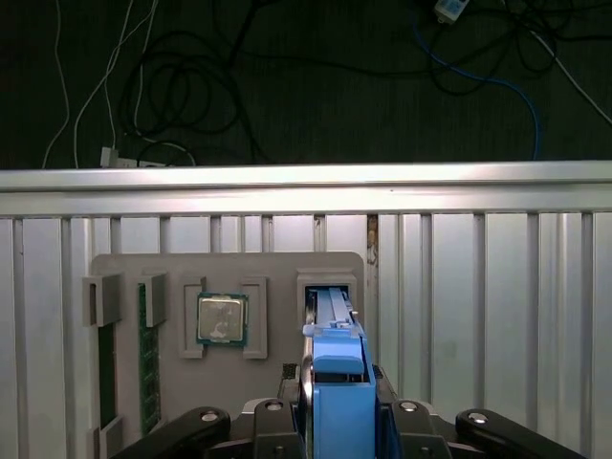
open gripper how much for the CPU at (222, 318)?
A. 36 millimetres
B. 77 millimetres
A
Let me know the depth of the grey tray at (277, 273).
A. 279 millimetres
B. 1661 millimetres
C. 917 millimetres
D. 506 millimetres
A
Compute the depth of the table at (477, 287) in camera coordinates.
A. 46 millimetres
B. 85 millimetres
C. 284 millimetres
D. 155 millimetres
C
